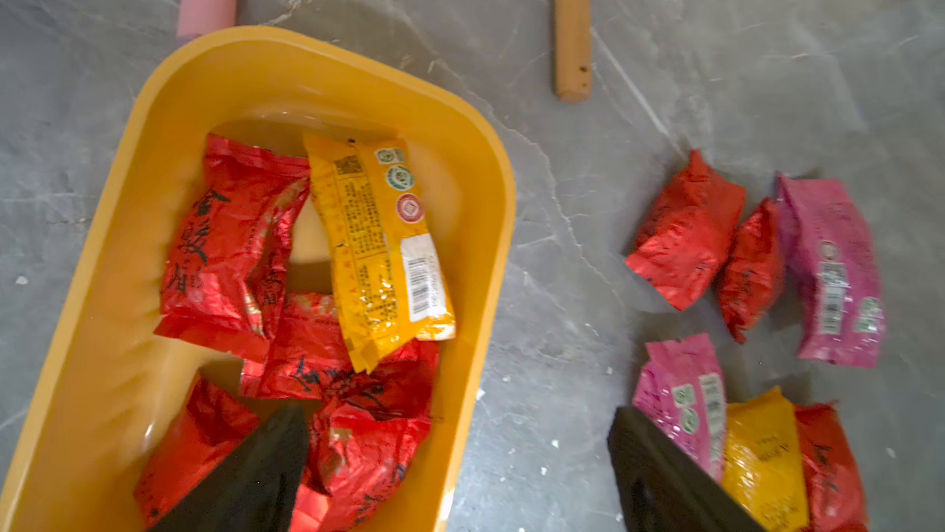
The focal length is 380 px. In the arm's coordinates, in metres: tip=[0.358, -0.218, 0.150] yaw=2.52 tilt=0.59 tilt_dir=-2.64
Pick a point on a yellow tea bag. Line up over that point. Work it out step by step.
Yellow tea bag: at (394, 306)
Where the gripper would land: (399, 336)
Offset right in the image ~ -0.003 m
Offset up in the image ~ 0.014 m
Image right, in the arm's axes = (cos(yaw), sin(yaw)) = (cos(2.52), sin(2.52)) = (-0.813, 0.582)
Image up, in the arm's axes = (-sin(yaw), cos(yaw)) = (-0.582, -0.813)
Move = offset right * image right + offset up * image up = -0.003 * (-0.813, 0.582) + 0.014 * (-0.582, -0.813) = (-0.006, -0.013) m
New position = tip + move = (0.358, -0.218) + (-0.006, -0.013) = (0.352, -0.231) m
Distance to move = sqrt((-0.006)**2 + (-0.013)**2) = 0.014 m
Already lined up (within 0.02 m)? 0.014 < 0.02, so yes
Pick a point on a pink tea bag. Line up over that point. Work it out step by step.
Pink tea bag: at (826, 239)
Where the gripper would land: (399, 336)
Offset right in the image ~ 0.324 m
Offset up in the image ~ 0.041 m
Image right, in the arm's axes = (cos(yaw), sin(yaw)) = (cos(2.52), sin(2.52)) = (-0.813, 0.582)
Image up, in the arm's axes = (-sin(yaw), cos(yaw)) = (-0.582, -0.813)
Move = offset right * image right + offset up * image up = 0.324 * (-0.813, 0.582) + 0.041 * (-0.582, -0.813) = (-0.287, 0.155) m
New position = tip + move = (0.358, -0.218) + (-0.287, 0.155) = (0.071, -0.063) m
Distance to move = sqrt((-0.287)**2 + 0.155**2) = 0.326 m
Already lined up (within 0.02 m)? 0.326 >= 0.02, so no
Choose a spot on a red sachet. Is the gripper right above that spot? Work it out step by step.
Red sachet: at (687, 229)
Where the gripper would land: (399, 336)
Offset right in the image ~ 0.197 m
Offset up in the image ~ 0.049 m
Image right, in the arm's axes = (cos(yaw), sin(yaw)) = (cos(2.52), sin(2.52)) = (-0.813, 0.582)
Image up, in the arm's axes = (-sin(yaw), cos(yaw)) = (-0.582, -0.813)
Move = offset right * image right + offset up * image up = 0.197 * (-0.813, 0.582) + 0.049 * (-0.582, -0.813) = (-0.189, 0.075) m
New position = tip + move = (0.358, -0.218) + (-0.189, 0.075) = (0.169, -0.143) m
Distance to move = sqrt((-0.189)**2 + 0.075**2) = 0.203 m
Lined up (within 0.02 m)? 0.203 >= 0.02, so no
